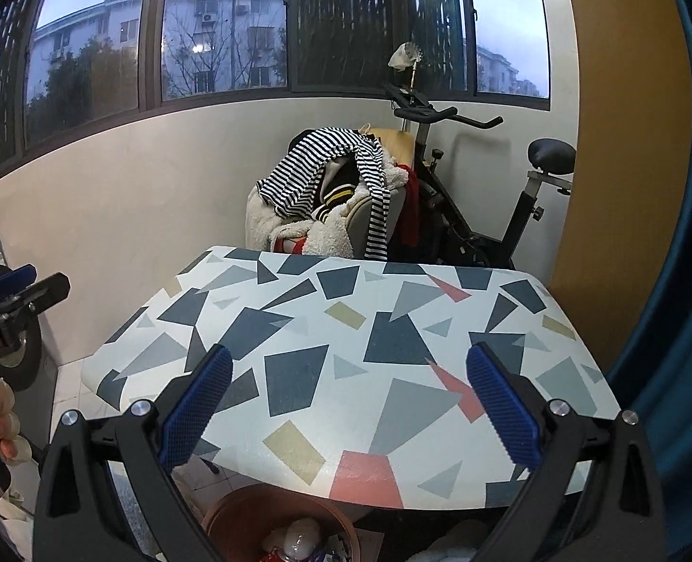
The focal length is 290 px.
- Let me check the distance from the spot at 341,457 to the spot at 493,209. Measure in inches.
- roughly 52.8 in
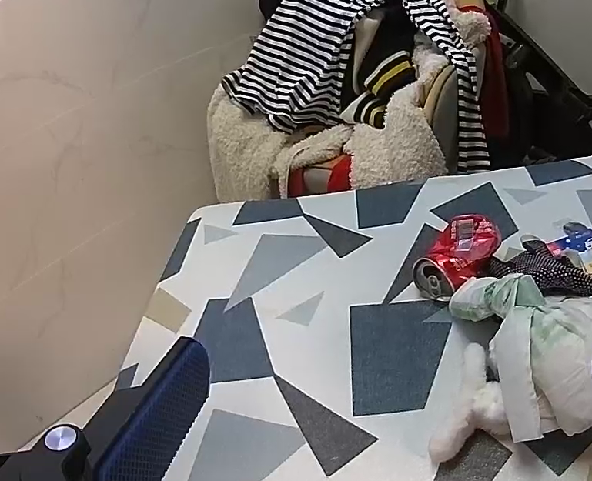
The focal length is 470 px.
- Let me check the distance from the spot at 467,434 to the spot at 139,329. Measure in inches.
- roughly 16.0 in
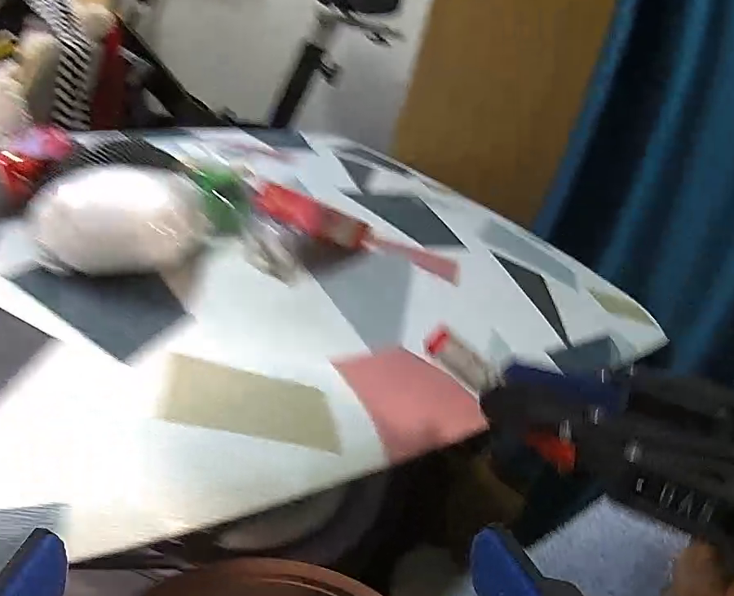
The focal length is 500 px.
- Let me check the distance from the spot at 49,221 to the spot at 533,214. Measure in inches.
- roughly 31.3 in
